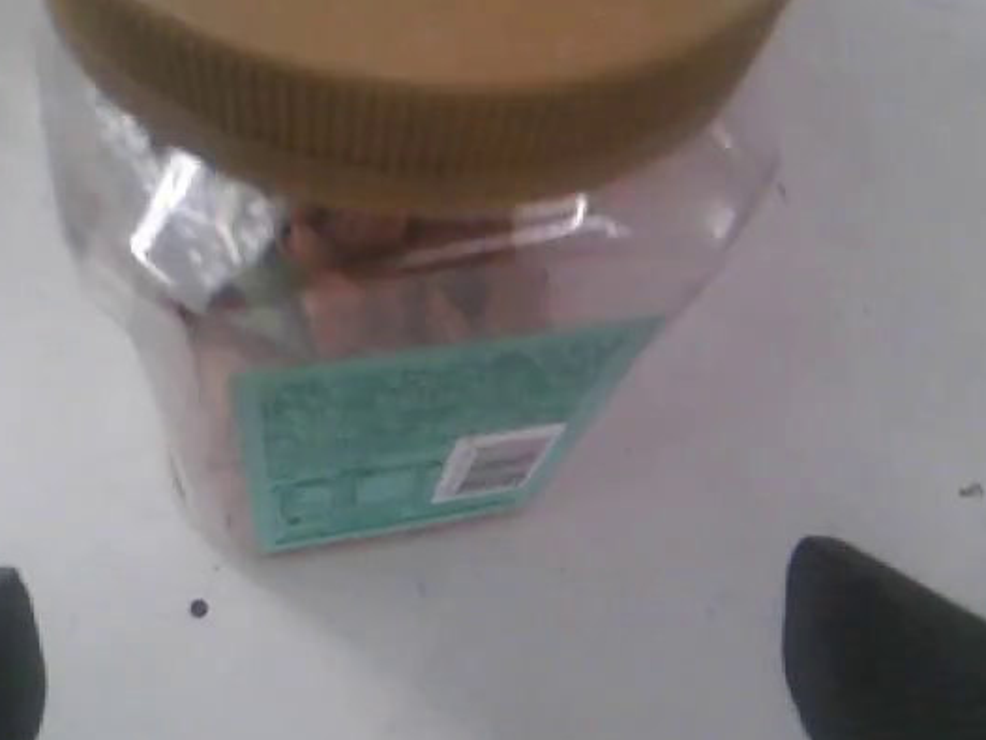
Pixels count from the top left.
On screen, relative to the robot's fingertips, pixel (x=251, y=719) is lower.
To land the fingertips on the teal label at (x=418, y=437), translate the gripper 0.1 inches right, 0.5 inches up and 1.5 inches forward.
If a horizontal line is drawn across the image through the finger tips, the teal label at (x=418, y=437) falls above it.
